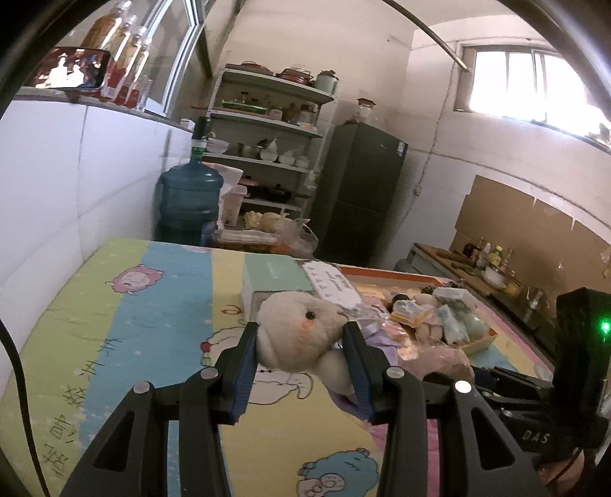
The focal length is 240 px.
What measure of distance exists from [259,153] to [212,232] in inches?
45.53

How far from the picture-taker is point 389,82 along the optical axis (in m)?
1.93

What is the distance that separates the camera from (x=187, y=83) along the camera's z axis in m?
1.23

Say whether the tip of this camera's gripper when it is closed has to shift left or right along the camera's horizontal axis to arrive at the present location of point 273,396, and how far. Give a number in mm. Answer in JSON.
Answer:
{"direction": "left", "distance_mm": 27}

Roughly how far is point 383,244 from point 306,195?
953 mm

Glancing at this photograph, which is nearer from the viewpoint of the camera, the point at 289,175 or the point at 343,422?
the point at 343,422

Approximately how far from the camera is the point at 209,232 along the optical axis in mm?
916

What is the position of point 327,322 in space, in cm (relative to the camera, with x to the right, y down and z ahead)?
(1.2, 2.7, 11.5)

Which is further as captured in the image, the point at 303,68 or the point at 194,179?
the point at 303,68

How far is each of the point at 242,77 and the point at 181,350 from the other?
80.51 inches

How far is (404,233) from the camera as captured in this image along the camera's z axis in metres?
2.08

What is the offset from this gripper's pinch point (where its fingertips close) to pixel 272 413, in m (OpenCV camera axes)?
(-0.026, 0.094, 0.046)

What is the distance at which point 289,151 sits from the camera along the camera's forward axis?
6.009ft

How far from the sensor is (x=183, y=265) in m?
0.35

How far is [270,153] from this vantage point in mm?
1752

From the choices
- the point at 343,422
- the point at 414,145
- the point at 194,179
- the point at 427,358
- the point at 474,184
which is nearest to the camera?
the point at 427,358

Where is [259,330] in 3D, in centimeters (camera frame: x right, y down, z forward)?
(-2.1, 3.0, 10.9)

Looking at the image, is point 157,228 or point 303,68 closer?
point 157,228

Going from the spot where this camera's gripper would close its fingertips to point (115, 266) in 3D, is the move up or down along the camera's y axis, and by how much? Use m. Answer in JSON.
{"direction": "up", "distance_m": 0.036}

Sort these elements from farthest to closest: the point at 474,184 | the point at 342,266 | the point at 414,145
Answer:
1. the point at 414,145
2. the point at 474,184
3. the point at 342,266

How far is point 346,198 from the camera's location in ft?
6.33

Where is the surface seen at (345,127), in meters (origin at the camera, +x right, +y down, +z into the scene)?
(0.376, -1.259, 1.825)

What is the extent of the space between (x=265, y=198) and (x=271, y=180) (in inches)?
9.01

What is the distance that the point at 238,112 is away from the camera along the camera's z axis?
1490 mm

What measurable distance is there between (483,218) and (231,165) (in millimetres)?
2076

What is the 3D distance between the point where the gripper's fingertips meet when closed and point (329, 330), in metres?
0.02

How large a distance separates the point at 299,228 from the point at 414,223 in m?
1.36
